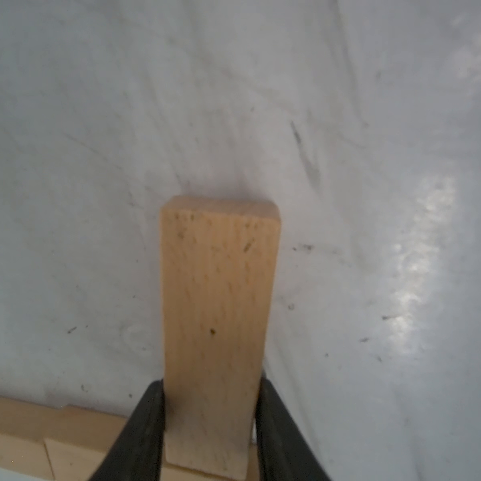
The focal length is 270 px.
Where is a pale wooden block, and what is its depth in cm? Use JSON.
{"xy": [219, 237], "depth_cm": 6.4}
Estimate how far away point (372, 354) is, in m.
0.083
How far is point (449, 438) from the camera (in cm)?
8.8
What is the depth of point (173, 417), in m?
0.087
